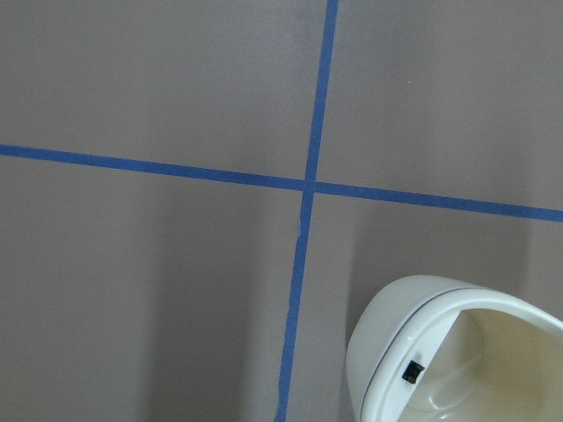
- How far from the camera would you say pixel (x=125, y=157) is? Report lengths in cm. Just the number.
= 37.4
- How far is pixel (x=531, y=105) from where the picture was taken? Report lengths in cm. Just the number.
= 36.2
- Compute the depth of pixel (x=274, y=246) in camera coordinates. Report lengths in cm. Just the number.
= 36.5
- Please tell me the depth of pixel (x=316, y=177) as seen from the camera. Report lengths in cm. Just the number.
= 36.6
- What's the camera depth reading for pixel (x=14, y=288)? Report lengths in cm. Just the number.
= 37.3
